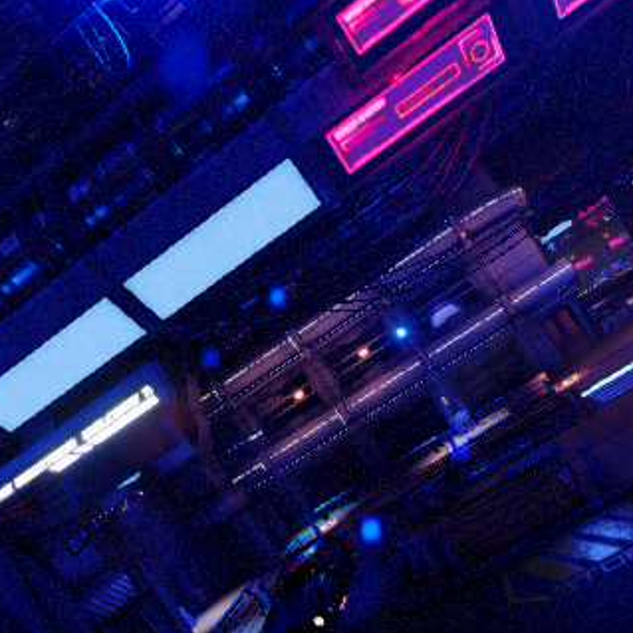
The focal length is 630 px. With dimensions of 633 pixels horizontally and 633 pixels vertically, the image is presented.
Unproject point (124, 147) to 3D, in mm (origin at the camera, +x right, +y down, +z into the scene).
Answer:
(-4189, -3539, 14423)

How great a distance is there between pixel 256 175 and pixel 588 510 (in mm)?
9670

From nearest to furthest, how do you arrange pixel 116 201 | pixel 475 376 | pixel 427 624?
pixel 427 624 < pixel 116 201 < pixel 475 376

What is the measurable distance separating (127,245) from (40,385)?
4229mm

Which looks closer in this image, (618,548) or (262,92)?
(618,548)

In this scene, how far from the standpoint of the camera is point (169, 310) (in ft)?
48.9

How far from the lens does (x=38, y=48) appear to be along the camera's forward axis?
93.5 ft

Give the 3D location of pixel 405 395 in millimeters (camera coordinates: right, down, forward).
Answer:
(4613, 4299, 32523)

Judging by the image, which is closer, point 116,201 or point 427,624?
point 427,624

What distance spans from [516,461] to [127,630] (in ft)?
42.7

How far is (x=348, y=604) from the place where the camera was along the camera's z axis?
1657cm

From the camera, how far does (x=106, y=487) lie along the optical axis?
41.0 feet

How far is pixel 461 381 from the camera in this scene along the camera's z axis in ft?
108

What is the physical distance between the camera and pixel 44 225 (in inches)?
577

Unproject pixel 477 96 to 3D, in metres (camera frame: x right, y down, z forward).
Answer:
(3.32, -4.41, 13.81)

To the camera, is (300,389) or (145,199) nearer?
(145,199)

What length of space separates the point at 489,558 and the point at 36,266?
39.5ft

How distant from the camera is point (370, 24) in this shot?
506 inches

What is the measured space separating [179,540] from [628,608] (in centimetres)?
2592

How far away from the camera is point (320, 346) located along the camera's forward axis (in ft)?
110

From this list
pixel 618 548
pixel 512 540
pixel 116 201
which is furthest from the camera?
pixel 116 201

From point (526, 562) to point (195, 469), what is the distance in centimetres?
2170

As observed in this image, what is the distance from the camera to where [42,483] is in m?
19.1
